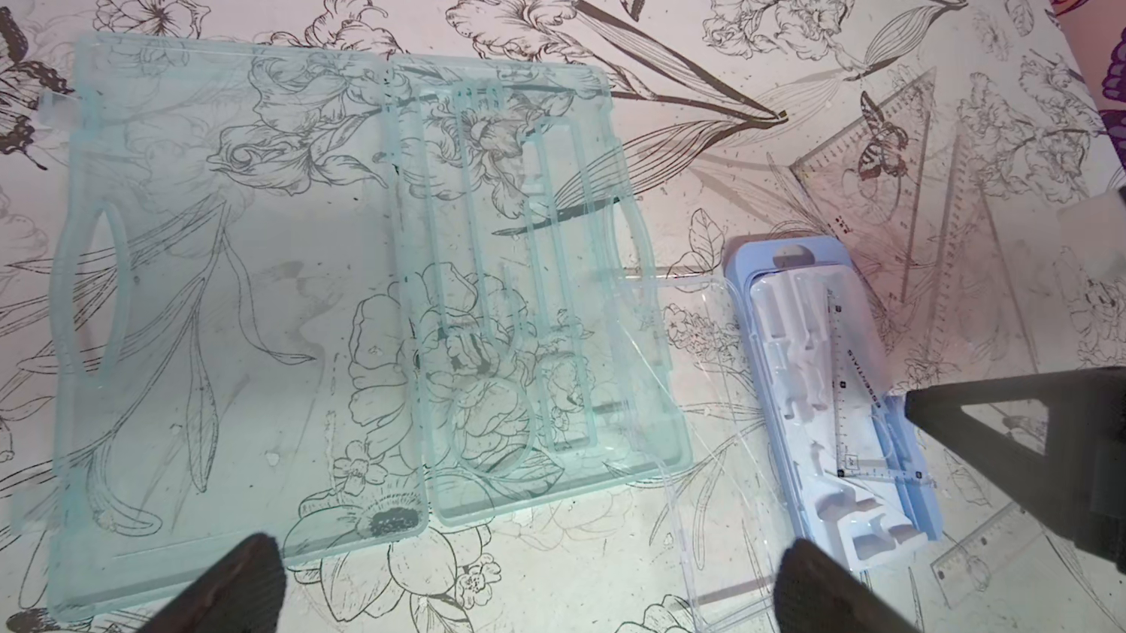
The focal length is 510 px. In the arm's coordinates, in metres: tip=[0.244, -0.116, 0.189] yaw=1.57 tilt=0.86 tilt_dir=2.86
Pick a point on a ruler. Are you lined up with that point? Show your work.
Ruler: at (964, 572)
Going straight down, the gripper lands at: (426, 509)
Error right in the picture ≈ 0.353 m
Error up in the picture ≈ -0.044 m
Picture right, in the arm's axes = (cos(yaw), sin(yaw)) = (cos(1.57), sin(1.57)) = (0.001, 1.000)
Picture up, in the arm's axes = (-sin(yaw), cos(yaw)) = (-1.000, 0.001)
Move = error right * picture right + error up * picture up = 0.353 * (0.001, 1.000) + (-0.044) * (-1.000, 0.001) = (0.044, 0.353) m
New position = tip + move = (0.244, -0.116) + (0.044, 0.353) = (0.288, 0.237) m
Length of the move = sqrt(0.044^2 + 0.353^2) = 0.356 m
Lined up (within 0.02 m)? 0.356 >= 0.02, so no
